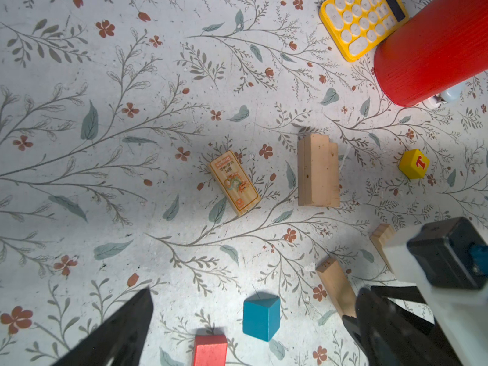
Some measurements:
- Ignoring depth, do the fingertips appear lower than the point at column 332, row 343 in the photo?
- no
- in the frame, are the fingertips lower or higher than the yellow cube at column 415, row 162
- lower
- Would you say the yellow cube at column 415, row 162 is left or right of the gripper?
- right
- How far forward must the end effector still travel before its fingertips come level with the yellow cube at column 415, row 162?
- 0.207 meters
